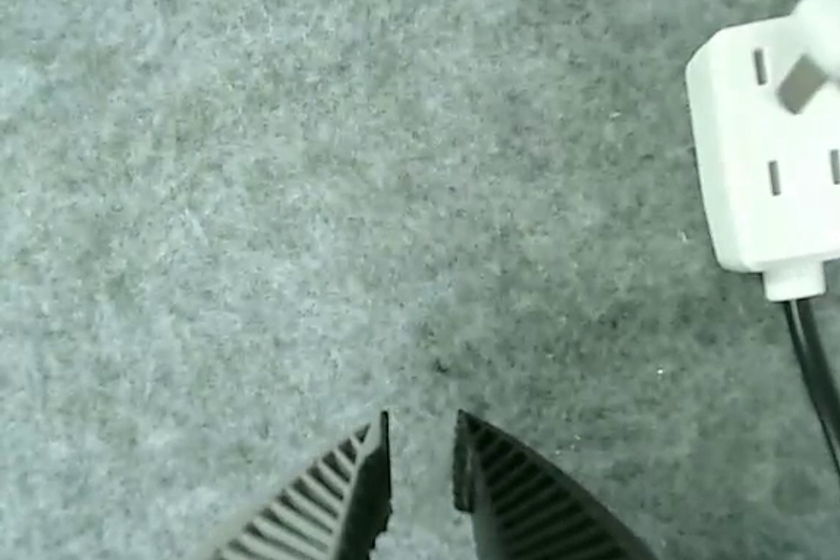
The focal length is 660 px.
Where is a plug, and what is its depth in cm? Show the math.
Pixel: (786, 178)
Endpoints: (768, 19), (805, 297)
Size in the image = √((805 - 768)² + (297 - 19)²) = 280 px
Actual size ≈ 5.6 cm
Depth = focal length · actual size / size in the image = 660 · 5.6 / 280 = 13.2 cm
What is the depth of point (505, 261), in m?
0.16
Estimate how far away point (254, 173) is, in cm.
16.6
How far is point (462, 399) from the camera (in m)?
0.15
